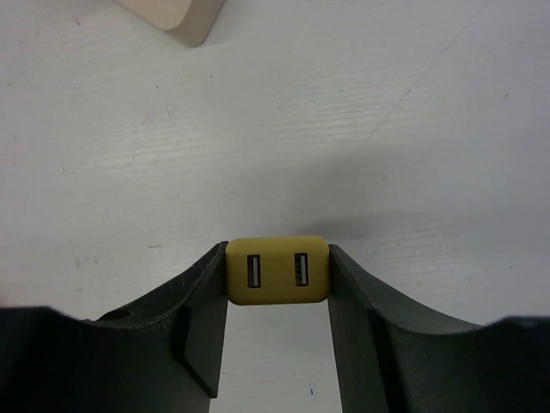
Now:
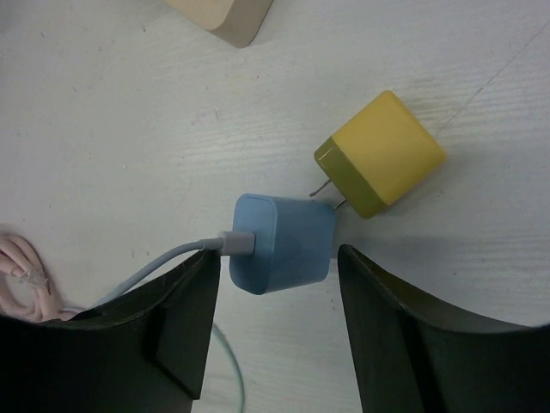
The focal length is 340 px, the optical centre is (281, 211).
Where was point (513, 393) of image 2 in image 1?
on the gripper
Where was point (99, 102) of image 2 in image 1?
[23, 101]
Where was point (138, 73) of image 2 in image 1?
[74, 70]
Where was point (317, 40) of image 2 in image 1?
[268, 44]
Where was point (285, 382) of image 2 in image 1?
[256, 365]
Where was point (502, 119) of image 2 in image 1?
[427, 114]
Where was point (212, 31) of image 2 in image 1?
[167, 30]
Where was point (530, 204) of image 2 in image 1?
[451, 182]
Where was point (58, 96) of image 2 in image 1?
out of view
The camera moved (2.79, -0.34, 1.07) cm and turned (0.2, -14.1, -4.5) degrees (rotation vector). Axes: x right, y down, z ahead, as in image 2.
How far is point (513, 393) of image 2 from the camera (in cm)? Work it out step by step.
Same point in image 1: it moves with the camera, so can't triangulate
Depth ≈ 4.2 cm
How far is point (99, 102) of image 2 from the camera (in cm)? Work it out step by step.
Same point in image 1: (23, 101)
Lens distortion: small
With the camera's turn undone = (23, 101) rotated by (-0.2, 14.1, 4.5) degrees = (144, 102)
Disparity in x = 144 - 99 = 45 px
Pixels from centre = 144 - 281 = -137 px
Depth = (focal length · move right - pixels from centre · move ahead) / disparity = (340 · 2.79 - (-137) · 1.07) / 45 = (948.6 - (-146.59)) / 45 = 1095.19 / 45 = 24.3 cm
